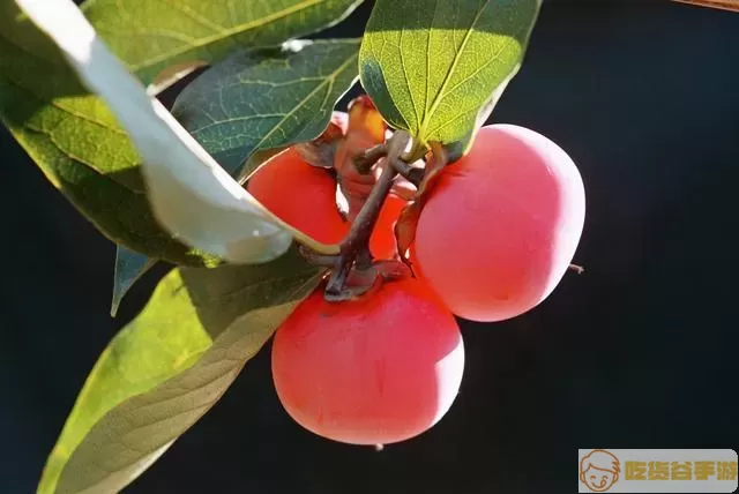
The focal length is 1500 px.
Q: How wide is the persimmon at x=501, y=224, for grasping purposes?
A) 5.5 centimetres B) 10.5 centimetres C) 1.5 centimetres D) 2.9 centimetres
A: A
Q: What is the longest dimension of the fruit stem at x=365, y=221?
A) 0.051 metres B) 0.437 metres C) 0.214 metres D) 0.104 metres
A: A
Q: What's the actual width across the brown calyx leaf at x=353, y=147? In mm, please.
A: 14 millimetres
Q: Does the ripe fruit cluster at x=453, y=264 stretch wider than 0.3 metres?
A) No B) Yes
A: A
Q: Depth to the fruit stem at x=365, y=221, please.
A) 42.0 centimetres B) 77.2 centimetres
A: A
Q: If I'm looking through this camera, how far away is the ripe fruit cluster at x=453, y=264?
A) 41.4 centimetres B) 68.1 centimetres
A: A
